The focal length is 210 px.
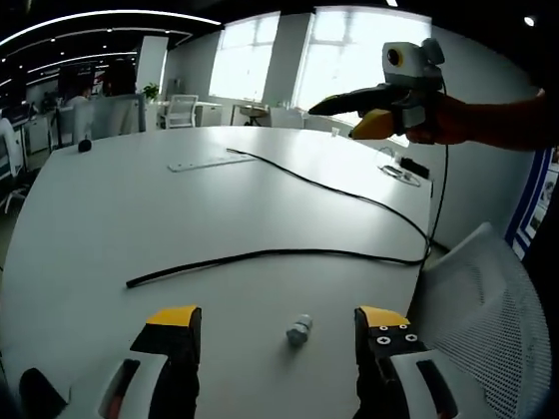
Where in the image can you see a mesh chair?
[483,314]

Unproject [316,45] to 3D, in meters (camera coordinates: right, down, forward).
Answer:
(0.555, -2.427, 2.390)

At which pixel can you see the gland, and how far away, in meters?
[298, 329], 0.185 meters

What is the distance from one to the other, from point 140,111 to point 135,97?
94 mm

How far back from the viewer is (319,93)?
263.3 cm

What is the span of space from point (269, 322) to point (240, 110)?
12.039 ft

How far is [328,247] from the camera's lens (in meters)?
0.352

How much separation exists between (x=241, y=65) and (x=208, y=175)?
4.106 metres

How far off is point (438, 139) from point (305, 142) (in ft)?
3.477

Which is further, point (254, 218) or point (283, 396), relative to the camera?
point (254, 218)

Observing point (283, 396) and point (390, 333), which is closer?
point (390, 333)

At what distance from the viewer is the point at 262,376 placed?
0.151 m

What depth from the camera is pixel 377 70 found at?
6.526ft

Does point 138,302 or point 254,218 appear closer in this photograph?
point 138,302

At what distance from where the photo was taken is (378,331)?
0.077m

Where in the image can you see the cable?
[274, 252]

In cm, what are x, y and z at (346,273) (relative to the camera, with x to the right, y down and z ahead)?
(10.4, 9.8, 30.3)

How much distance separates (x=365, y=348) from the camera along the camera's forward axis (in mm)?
73

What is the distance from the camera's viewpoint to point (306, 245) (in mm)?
346

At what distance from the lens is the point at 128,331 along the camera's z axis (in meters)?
0.147
